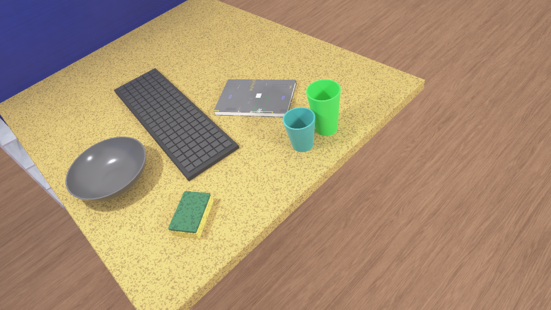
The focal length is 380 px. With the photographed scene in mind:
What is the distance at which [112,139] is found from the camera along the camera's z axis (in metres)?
0.848

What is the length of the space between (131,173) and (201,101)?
25.6 centimetres

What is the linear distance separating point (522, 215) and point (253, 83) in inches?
50.52

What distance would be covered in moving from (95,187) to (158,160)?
0.467 ft

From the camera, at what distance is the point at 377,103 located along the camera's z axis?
2.811 feet

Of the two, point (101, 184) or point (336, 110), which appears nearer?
point (336, 110)

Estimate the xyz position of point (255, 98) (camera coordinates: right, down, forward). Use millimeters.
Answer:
(-48, -138, 918)

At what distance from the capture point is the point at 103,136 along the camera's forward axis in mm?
933

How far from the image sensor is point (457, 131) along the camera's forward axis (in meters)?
1.887

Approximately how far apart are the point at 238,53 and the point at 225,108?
0.820 ft

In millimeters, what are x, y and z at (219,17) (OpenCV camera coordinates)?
(-183, -453, 1248)

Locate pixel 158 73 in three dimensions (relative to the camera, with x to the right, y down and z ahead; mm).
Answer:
(-325, -227, 1057)

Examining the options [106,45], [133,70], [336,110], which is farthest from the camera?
[106,45]

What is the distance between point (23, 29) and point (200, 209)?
815mm

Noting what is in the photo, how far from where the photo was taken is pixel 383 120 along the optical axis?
0.829m

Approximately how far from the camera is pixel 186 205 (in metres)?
0.716

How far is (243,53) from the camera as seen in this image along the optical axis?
1082 millimetres

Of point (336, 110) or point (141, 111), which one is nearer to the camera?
point (336, 110)

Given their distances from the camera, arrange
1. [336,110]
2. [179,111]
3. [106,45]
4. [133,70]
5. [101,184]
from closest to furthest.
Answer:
[336,110] → [101,184] → [179,111] → [133,70] → [106,45]

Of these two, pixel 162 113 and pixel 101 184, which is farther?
pixel 162 113

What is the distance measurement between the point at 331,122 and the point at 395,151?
118.5 centimetres

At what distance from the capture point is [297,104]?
0.898 meters

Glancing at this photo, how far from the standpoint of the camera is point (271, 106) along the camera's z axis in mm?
887
